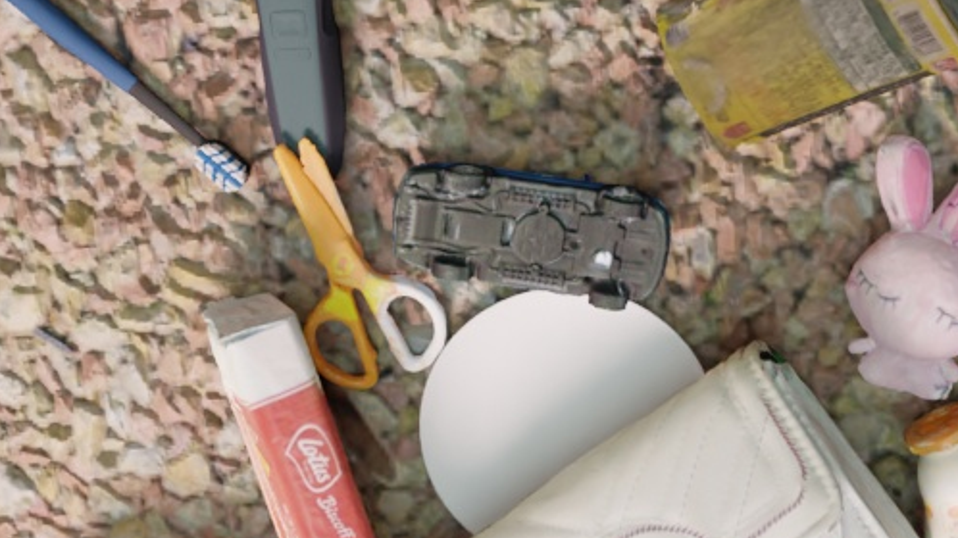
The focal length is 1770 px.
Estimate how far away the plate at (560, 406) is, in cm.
80.1
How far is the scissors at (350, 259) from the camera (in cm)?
77.7
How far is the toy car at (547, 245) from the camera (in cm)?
76.4
